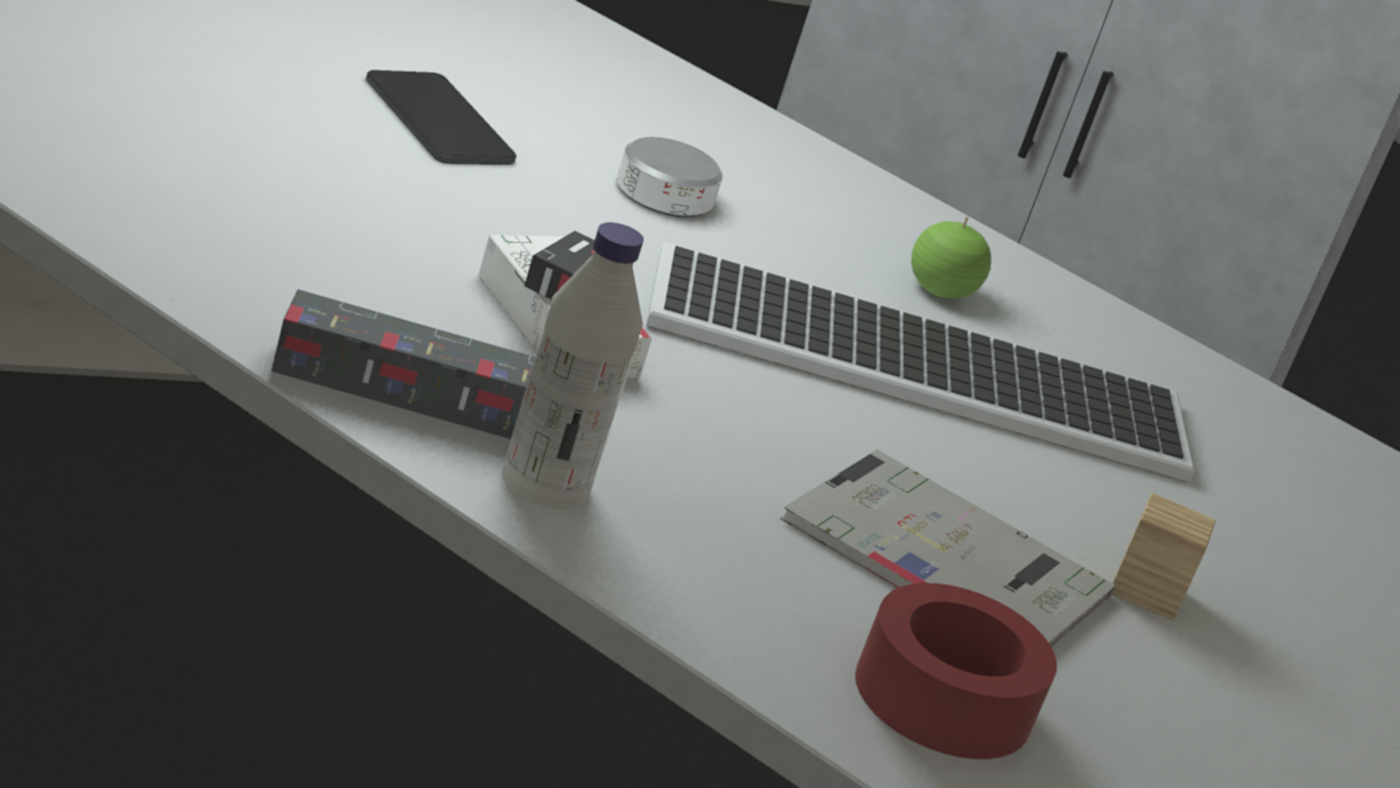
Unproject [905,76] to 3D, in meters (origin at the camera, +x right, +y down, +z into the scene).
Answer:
(0.253, -0.391, 3.112)

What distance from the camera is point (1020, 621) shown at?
1.594 metres

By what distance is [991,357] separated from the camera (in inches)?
78.42

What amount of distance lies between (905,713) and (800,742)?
72mm

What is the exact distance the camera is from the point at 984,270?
2079 millimetres

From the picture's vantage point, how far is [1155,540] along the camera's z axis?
1.728 m

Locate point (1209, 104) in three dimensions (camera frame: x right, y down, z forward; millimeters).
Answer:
(600, -341, 2975)

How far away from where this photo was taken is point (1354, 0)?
9.408ft

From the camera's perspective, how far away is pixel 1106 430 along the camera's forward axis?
193.6 cm

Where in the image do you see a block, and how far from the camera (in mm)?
[1163, 556], 1731 mm

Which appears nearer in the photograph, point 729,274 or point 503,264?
point 503,264

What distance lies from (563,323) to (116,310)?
35.3cm

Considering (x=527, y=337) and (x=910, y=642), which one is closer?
(x=910, y=642)

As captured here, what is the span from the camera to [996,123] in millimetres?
3087

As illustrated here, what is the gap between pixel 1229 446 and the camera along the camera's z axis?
201.4cm

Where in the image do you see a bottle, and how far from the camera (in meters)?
[578, 375], 1.597 meters

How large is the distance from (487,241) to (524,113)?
0.328 meters

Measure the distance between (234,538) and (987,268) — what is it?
121.4cm

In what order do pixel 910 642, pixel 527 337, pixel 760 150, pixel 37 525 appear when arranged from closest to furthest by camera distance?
pixel 910 642 → pixel 527 337 → pixel 760 150 → pixel 37 525
